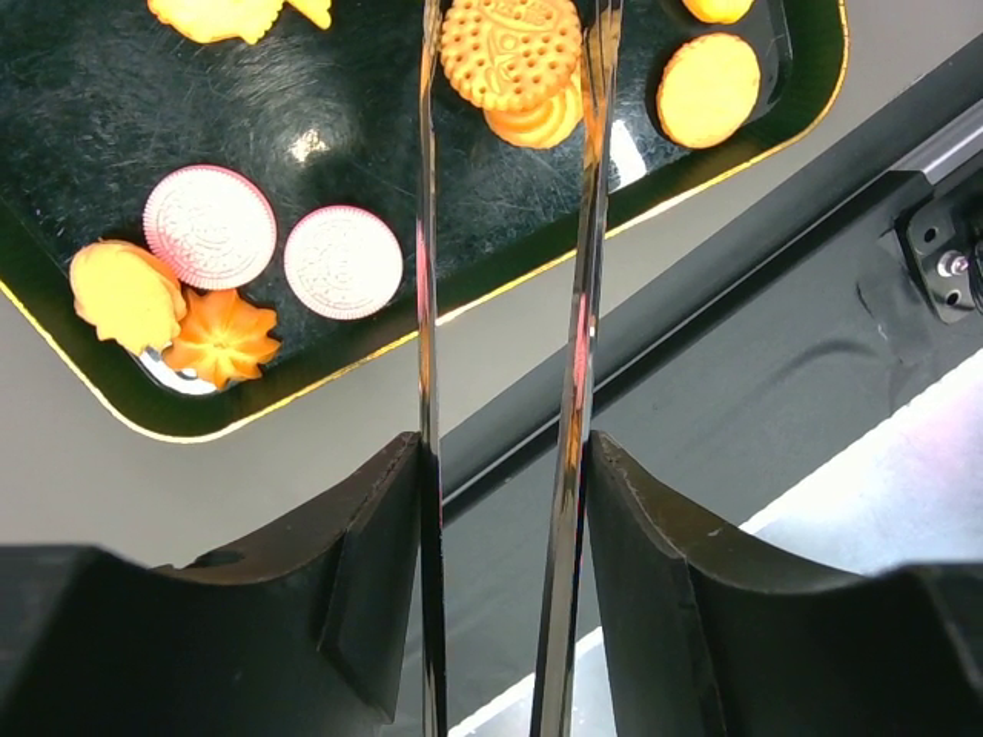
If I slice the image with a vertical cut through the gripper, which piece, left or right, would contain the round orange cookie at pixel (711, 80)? right
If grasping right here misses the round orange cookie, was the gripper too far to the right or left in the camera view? left
